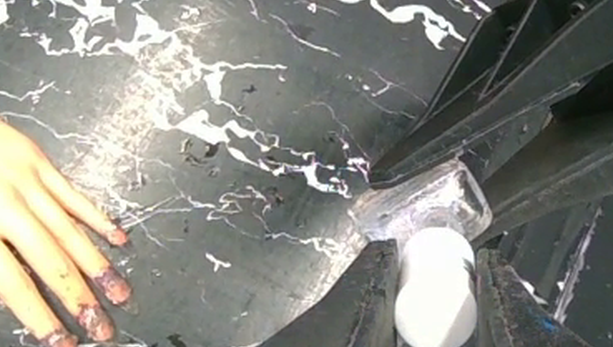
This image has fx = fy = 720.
The surface at (555, 221) is at a depth of 518 mm.
In this image, the depth of the surface at (504, 329) is roughly 94 mm.
Along the camera's viewing axis, the surface at (45, 213) is 423 mm out.
The surface at (118, 306) sits 445 mm from the camera.
The surface at (163, 70) has a depth from the camera of 475 mm.
The surface at (286, 102) lies at roughly 488 mm from the camera.
